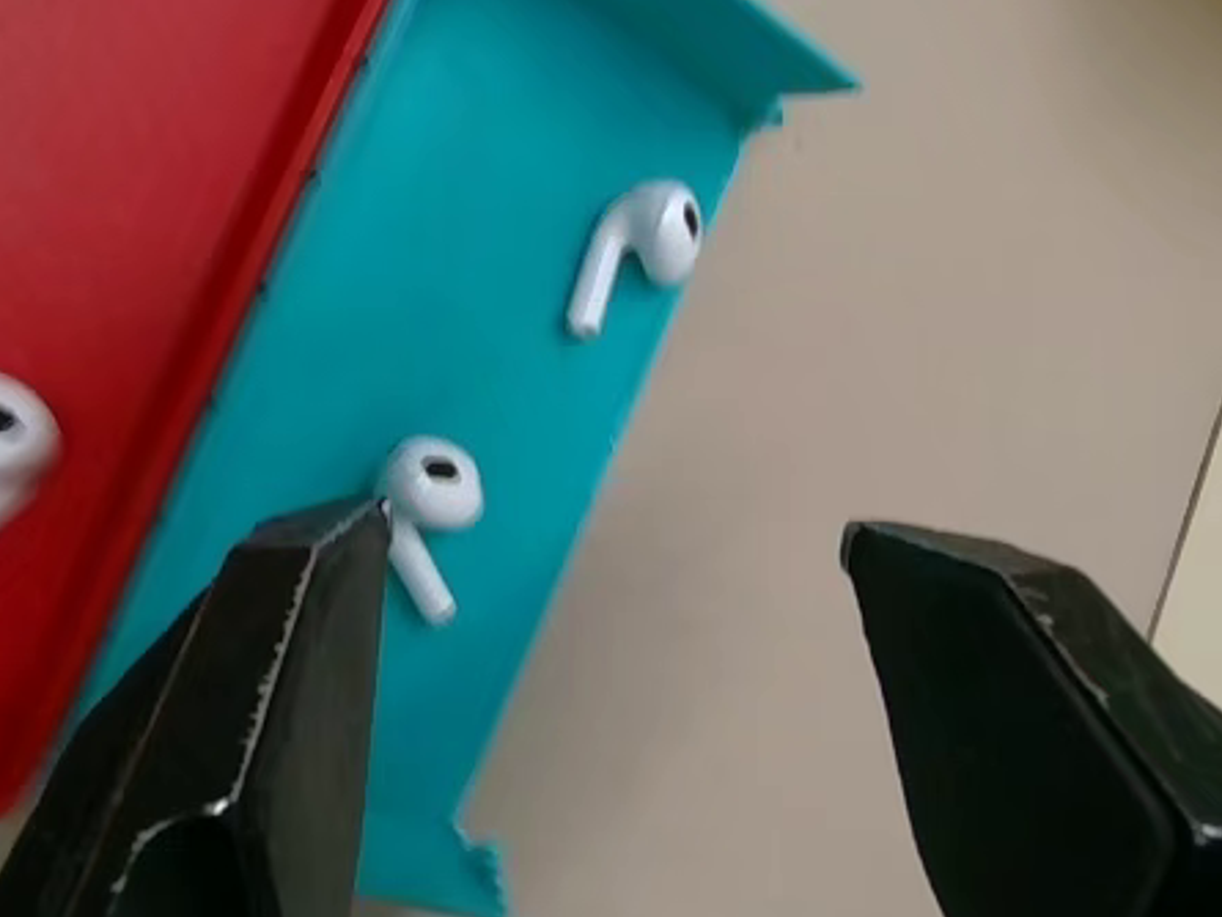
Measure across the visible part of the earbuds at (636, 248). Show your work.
True size ≈ 2.3 cm
Edge pixels: (578, 281), (700, 213)
Apparent size = √((700 − 578)² + (281 − 213)²) = 140 px
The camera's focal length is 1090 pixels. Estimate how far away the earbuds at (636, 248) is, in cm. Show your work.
Distance = focal length × true size ÷ apparent size = 1090 × 2.3 ÷ 140 = 17.9 cm
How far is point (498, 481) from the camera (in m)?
0.17
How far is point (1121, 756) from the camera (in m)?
0.06
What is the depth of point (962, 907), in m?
0.08
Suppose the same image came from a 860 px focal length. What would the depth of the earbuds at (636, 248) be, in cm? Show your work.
Distance = focal length × true size ÷ apparent size = 860 × 2.3 ÷ 140 = 14.1 cm
